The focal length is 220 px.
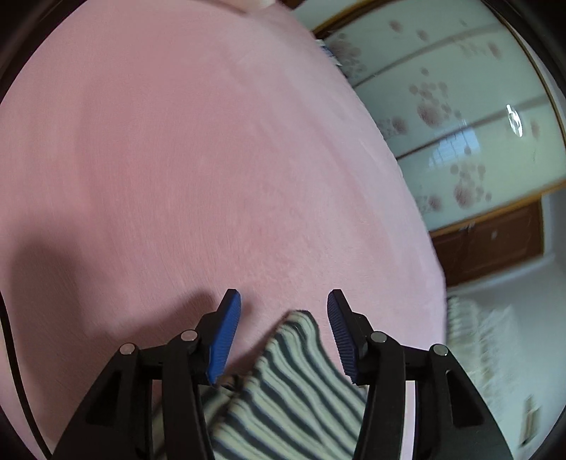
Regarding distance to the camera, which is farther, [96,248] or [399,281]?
[399,281]

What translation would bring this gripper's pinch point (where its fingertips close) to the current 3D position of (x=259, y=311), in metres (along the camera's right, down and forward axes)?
(-0.016, 0.020, 0.023)

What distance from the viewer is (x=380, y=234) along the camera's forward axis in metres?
0.391

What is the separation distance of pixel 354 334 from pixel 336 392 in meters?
0.139

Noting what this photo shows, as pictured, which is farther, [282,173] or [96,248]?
[282,173]

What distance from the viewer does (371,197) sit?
1.374ft

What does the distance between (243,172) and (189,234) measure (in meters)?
0.078

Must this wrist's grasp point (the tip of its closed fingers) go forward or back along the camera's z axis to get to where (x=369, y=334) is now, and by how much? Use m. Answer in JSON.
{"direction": "back", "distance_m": 0.055}

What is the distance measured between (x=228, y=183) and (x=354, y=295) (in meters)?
0.198

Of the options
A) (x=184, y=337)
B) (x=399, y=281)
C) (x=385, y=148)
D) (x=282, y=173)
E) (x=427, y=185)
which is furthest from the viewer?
(x=427, y=185)

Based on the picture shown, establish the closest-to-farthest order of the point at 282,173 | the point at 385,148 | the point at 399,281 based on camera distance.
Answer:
the point at 282,173, the point at 399,281, the point at 385,148

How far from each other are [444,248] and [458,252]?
21.4cm

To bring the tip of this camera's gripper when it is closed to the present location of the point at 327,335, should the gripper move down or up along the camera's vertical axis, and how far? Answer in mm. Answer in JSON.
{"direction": "down", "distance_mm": 62}

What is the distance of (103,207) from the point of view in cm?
9.6

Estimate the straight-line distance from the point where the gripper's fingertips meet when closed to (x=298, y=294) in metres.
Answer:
0.061

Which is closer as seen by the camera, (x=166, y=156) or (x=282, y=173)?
(x=166, y=156)

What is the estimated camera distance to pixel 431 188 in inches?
58.41

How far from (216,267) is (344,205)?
221 mm

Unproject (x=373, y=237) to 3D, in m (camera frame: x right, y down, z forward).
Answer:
(0.157, 0.000, 0.355)

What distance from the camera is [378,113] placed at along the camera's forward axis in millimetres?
1514

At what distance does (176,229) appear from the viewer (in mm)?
129

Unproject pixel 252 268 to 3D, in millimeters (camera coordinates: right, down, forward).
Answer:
(-22, 23, 161)

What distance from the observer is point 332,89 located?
1.801 ft

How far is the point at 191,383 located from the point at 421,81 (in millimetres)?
2133

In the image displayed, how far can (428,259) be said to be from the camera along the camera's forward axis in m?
0.806

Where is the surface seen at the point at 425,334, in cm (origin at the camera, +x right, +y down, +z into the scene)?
(42.7, 28.8, 49.8)

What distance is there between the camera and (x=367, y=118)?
0.823 m
